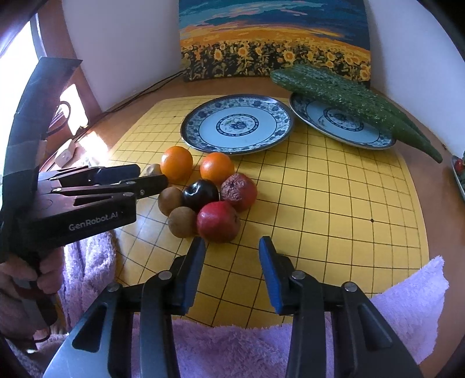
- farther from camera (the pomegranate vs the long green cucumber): the long green cucumber
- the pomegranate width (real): 3.0 centimeters
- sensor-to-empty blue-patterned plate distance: 22.0 centimeters
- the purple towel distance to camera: 7.6 centimeters
